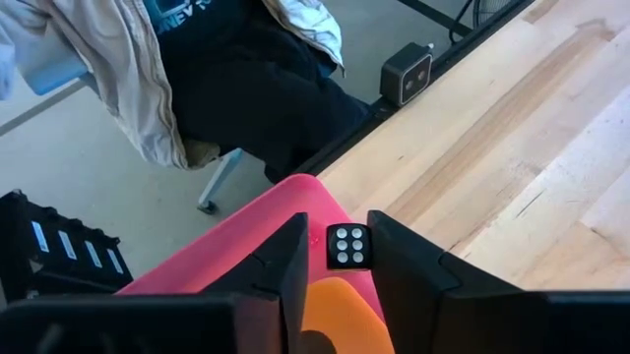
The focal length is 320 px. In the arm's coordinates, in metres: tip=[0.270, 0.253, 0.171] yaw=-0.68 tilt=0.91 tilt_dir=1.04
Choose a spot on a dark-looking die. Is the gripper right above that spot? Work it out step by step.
Dark-looking die: pixel (349, 246)
Going straight down, the gripper lands at: (344, 230)
Error right in the image: about 0.002 m
Error up in the image: about -0.007 m
Image right, in the arm's axes = (cos(yaw), sin(yaw)) = (cos(-0.68), sin(-0.68)) = (0.778, -0.629)
Image up, in the arm's axes = (-sin(yaw), cos(yaw)) = (0.629, 0.778)
Move = error right * image right + error up * image up = 0.002 * (0.778, -0.629) + (-0.007) * (0.629, 0.778) = (-0.003, -0.007) m
Target = tip + move = (0.270, 0.253) + (-0.003, -0.007) = (0.267, 0.246) m
Distance to move = sqrt((-0.003)^2 + (-0.007)^2) = 0.008 m
Lined up (within 0.02 m)? 0.008 < 0.02, so yes
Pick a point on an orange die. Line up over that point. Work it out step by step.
Orange die: pixel (335, 315)
Going straight down, the gripper lands at: (344, 230)
Error right in the image: about -0.007 m
Error up in the image: about -0.023 m
Image right, in the arm's axes = (cos(yaw), sin(yaw)) = (cos(-0.68), sin(-0.68)) = (0.778, -0.629)
Image up, in the arm's axes = (-sin(yaw), cos(yaw)) = (0.629, 0.778)
Move = error right * image right + error up * image up = -0.007 * (0.778, -0.629) + (-0.023) * (0.629, 0.778) = (-0.020, -0.013) m
Target = tip + move = (0.270, 0.253) + (-0.020, -0.013) = (0.250, 0.240) m
Distance to move = sqrt((-0.020)^2 + (-0.013)^2) = 0.024 m
Lined up to begin with (within 0.02 m)? 0.024 >= 0.02, so no
